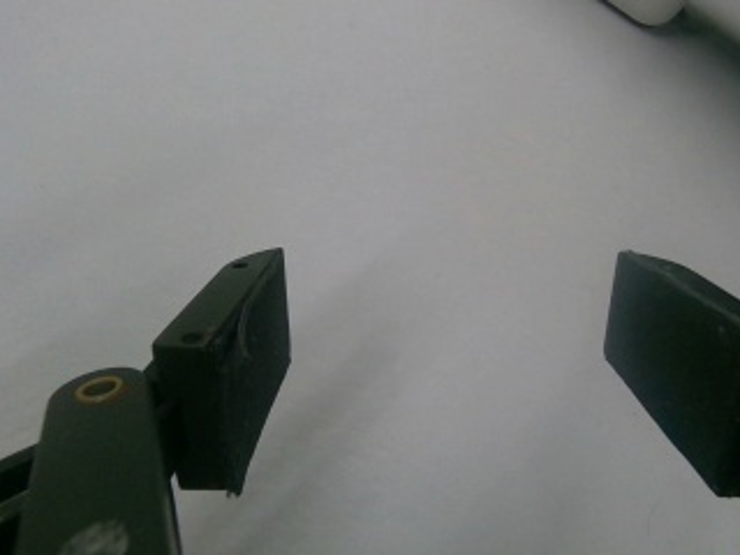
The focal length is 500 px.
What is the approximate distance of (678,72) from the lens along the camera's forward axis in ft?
0.970

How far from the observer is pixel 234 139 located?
7.59 inches

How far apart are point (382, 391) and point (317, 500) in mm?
37

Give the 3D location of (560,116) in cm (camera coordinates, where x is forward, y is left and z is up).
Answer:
(24.7, -9.6, 8.1)

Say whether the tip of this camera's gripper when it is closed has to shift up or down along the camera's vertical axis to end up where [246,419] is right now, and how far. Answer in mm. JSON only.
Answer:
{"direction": "down", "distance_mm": 20}

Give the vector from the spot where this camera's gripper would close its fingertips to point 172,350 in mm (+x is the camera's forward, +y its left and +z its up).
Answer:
(-41, 43, -8)

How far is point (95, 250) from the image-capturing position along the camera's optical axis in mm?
160

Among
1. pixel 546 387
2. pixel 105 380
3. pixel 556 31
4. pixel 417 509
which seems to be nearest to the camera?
pixel 105 380

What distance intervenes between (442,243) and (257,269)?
111 millimetres

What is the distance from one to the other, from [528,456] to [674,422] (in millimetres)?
81

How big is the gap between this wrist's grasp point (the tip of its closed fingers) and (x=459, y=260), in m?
0.082

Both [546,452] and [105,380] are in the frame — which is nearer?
[105,380]

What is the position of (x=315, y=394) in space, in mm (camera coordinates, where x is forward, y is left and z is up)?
(153, 16, -35)

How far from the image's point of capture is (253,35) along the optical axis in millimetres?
223

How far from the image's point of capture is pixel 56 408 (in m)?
0.067

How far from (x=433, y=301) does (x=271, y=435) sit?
2.80 inches

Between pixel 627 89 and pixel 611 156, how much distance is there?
0.062 meters

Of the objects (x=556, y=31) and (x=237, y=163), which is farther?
(x=556, y=31)

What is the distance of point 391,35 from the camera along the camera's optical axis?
24.7cm

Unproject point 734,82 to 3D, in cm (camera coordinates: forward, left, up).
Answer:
(30.7, -23.4, 12.6)

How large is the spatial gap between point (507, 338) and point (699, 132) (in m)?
0.195

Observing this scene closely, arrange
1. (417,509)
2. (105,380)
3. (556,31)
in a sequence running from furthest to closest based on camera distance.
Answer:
(556,31), (417,509), (105,380)

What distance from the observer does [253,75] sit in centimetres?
21.2

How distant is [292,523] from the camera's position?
135 millimetres

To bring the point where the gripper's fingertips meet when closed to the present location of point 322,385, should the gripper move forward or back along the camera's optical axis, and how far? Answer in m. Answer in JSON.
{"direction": "forward", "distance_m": 0.044}

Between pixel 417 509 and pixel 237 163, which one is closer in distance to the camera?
pixel 417 509

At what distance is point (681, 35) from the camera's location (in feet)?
1.045
